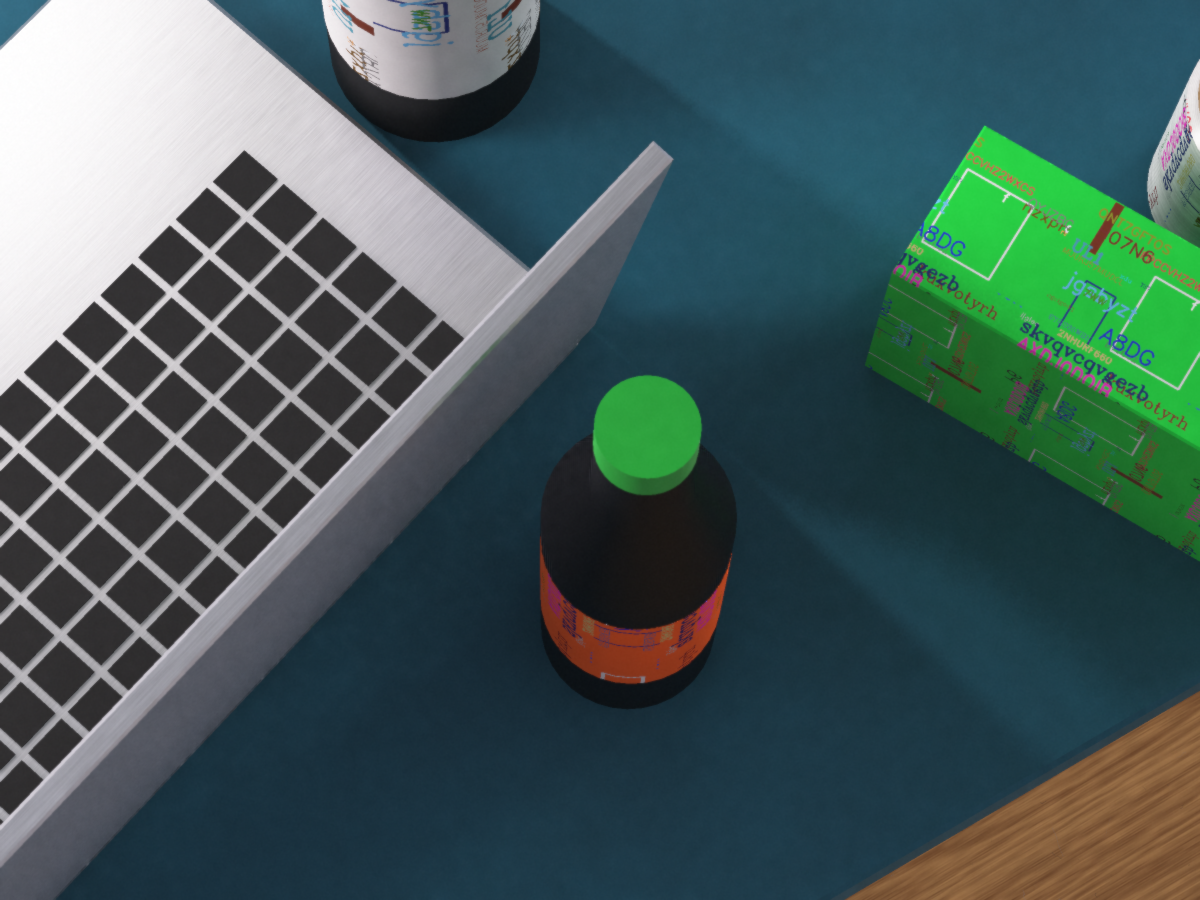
How far back from the lens is the point at (303, 442)? Use a full sentence. Answer: The point at (303, 442) lies at roughly 117.1 centimetres from the camera.
Estimate the distance between the camera and the bottle at (635, 549). Tell me briefly. Answer: The depth of the bottle at (635, 549) is 100.1 centimetres.
distance camera the point at (269, 15)
Use a full sentence. Answer: The z-distance from the camera to the point at (269, 15) is 123.1 centimetres.
Checking: how far is the point at (899, 88) from my camera right now? Use a full sentence. Answer: The estimated depth of the point at (899, 88) from the camera is 122.7 centimetres.
Measure how far the point at (615, 676) and the bottle at (635, 549) are from each other. Use a full sentence. Answer: distance from the point at (615, 676) to the bottle at (635, 549) is roughly 12.1 centimetres
What depth would a depth sensor at the camera report for the point at (1129, 492)? Use a full sentence. Answer: The photo places the point at (1129, 492) at a depth of 115.6 centimetres.
Guess how far the point at (737, 737) is from the lens. Tell me briefly. Answer: The depth of the point at (737, 737) is 115.7 centimetres.
Please estimate how far the point at (303, 442) lies from the point at (190, 205). Use a full sentence. Answer: The point at (190, 205) lies at a distance from the point at (303, 442) of about 9.6 centimetres.
